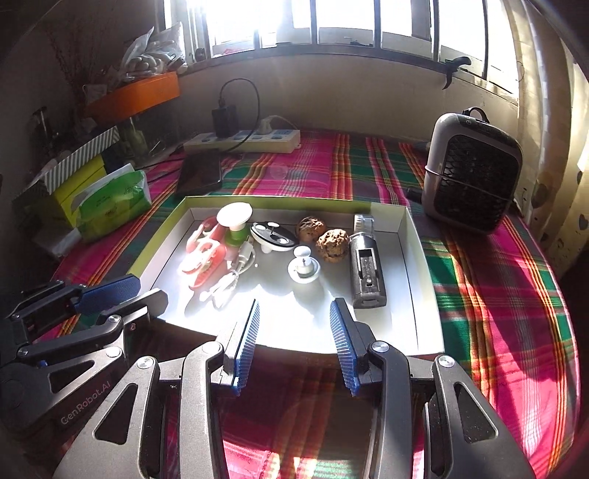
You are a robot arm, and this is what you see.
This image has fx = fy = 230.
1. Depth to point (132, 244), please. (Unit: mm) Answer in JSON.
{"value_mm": 242}
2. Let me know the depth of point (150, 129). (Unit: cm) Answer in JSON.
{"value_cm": 43.9}
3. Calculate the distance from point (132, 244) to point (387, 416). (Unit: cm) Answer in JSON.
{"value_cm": 31.1}
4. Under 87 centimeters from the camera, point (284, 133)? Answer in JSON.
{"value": true}
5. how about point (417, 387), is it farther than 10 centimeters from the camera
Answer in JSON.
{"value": false}
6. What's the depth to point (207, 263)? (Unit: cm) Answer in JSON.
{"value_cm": 20.2}
